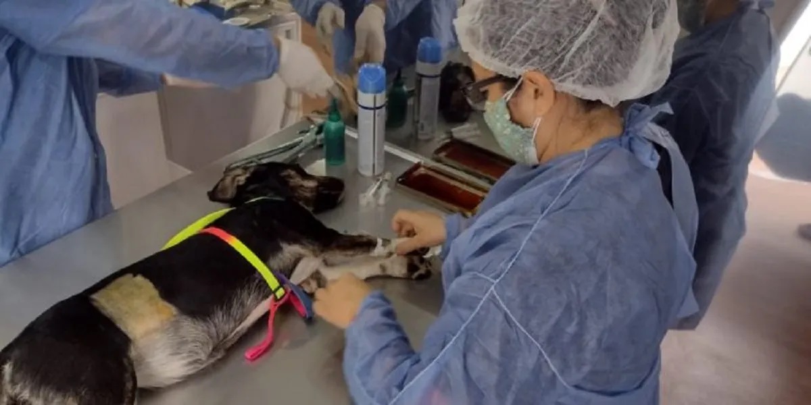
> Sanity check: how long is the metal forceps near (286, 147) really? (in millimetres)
212 millimetres.
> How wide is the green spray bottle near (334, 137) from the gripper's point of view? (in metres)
0.045 metres.
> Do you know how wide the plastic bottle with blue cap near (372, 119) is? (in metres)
0.054 metres.
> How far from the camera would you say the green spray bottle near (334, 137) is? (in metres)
2.233 metres.
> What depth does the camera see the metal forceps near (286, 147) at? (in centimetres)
226.0 centimetres.
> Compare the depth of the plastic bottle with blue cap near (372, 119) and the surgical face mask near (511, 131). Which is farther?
The plastic bottle with blue cap.
